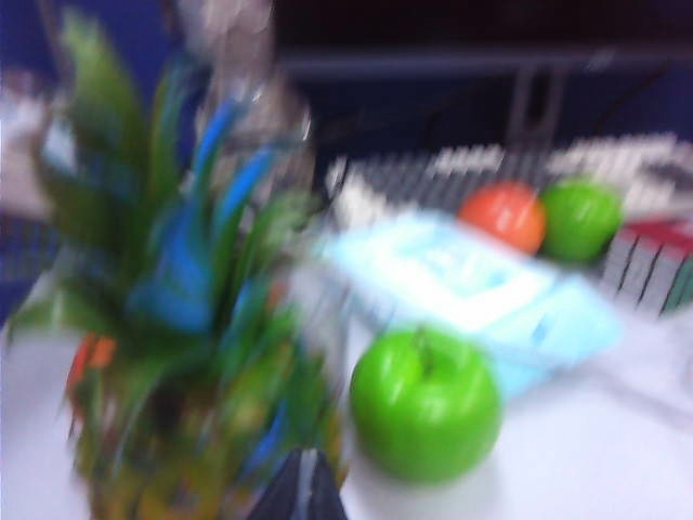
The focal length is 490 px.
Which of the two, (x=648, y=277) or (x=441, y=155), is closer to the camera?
(x=648, y=277)

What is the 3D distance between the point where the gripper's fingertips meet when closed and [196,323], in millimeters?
68

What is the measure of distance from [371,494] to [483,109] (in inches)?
19.36

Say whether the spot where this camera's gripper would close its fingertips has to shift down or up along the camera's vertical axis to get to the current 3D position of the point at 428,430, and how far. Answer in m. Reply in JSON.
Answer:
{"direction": "down", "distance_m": 0.041}

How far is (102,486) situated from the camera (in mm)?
162

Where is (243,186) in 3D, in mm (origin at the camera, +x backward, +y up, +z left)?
(-154, 23, 35)

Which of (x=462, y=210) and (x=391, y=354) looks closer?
(x=391, y=354)

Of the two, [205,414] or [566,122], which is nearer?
[205,414]

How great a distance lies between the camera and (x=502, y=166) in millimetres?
562

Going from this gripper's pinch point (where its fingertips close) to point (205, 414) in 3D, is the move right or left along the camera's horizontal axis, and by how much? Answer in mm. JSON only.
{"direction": "left", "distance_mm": 37}

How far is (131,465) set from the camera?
156mm

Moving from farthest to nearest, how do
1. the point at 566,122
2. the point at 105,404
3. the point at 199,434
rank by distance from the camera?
1. the point at 566,122
2. the point at 199,434
3. the point at 105,404

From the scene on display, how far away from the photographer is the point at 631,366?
1.133ft

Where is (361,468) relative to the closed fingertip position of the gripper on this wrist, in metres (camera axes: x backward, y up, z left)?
(-0.180, -0.077, -0.012)

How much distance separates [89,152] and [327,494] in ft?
0.335

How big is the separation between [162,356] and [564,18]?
0.462 meters

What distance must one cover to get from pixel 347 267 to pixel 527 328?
0.145m

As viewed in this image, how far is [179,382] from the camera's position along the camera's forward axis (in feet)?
0.498

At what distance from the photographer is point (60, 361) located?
362 millimetres

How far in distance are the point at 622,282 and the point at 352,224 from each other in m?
0.237

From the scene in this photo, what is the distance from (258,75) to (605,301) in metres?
0.372

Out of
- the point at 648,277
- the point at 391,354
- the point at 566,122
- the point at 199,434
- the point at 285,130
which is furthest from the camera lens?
the point at 566,122

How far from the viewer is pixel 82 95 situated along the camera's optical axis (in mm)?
120

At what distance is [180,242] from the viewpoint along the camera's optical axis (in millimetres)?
136

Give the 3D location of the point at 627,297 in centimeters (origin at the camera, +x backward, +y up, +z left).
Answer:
(-40.2, -2.9, -22.1)

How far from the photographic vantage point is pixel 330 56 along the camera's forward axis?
42.5cm

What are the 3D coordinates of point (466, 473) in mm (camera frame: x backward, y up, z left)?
(-246, -106, -55)
